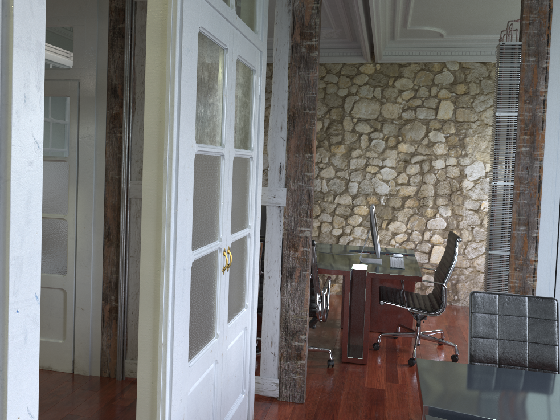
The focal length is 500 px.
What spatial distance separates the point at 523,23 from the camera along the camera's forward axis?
2794mm

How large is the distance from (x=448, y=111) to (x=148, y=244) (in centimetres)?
475

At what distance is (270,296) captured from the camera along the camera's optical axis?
10.9 feet

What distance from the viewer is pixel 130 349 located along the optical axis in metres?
3.58

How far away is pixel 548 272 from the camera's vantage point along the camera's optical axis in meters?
2.89

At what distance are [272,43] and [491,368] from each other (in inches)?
180

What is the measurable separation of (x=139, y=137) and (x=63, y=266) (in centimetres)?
109

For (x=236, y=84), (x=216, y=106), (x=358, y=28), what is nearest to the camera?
(x=216, y=106)

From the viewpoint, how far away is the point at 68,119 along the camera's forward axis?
353cm

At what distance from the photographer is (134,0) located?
3.36 m

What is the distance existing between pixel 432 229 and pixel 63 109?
13.6 feet

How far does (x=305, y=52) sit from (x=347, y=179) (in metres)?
3.01

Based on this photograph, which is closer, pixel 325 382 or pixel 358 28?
pixel 325 382

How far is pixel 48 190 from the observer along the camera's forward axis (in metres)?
3.60

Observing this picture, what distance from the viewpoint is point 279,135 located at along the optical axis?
3.23 m

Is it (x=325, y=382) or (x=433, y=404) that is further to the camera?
(x=325, y=382)

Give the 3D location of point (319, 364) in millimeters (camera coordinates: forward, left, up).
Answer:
(4000, -307, -1202)

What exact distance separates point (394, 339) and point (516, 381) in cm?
248

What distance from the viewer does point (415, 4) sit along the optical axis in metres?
4.36

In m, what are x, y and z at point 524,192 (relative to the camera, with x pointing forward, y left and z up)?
(2.87, -1.39, 0.10)

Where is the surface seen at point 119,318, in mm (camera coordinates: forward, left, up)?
(3544, 1112, -750)

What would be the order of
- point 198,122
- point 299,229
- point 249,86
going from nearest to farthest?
point 198,122 < point 249,86 < point 299,229

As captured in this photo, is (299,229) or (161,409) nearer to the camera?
(161,409)
